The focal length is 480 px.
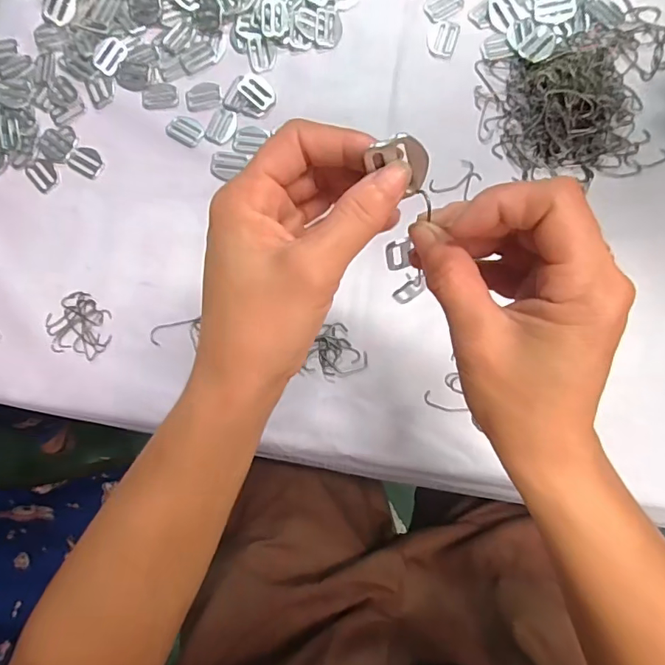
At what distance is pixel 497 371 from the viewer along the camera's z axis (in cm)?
18.7

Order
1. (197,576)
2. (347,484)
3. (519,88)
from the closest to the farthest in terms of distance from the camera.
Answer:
(197,576) → (519,88) → (347,484)

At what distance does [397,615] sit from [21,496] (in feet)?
1.731

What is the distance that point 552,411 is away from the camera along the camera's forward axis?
186mm

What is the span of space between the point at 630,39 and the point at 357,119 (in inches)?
9.04

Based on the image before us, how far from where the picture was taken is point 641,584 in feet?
0.650

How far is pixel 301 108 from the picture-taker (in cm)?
42.3

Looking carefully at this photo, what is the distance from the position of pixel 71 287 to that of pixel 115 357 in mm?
73

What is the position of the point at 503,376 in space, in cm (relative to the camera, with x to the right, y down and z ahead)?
(6.5, 1.7, 18.7)

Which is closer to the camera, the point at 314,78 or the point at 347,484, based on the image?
the point at 314,78

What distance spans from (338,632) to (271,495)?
12.9 cm

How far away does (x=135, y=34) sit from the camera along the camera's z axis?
44.0 centimetres

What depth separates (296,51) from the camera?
431 millimetres

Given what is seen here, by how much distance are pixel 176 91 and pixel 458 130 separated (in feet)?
0.816

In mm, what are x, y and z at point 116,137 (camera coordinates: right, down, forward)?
(-192, -172, 422)

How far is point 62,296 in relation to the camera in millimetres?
401

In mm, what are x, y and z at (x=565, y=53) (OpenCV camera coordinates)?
(190, -227, 408)

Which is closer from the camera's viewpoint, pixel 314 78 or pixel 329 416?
pixel 329 416

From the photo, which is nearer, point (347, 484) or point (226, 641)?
point (226, 641)

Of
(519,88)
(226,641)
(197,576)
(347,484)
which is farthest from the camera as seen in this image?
(347,484)

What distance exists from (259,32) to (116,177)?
0.590 ft

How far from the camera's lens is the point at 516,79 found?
1.350 ft

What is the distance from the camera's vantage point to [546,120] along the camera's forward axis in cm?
39.1
